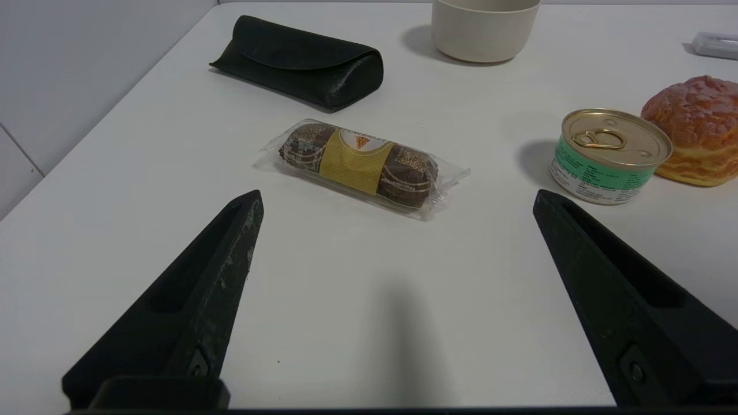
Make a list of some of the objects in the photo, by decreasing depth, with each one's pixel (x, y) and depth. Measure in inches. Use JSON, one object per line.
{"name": "white bowl", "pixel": [482, 31], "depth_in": 14.4}
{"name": "brown bread bun", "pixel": [699, 114], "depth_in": 9.3}
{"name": "green tin can", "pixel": [602, 156], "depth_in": 9.1}

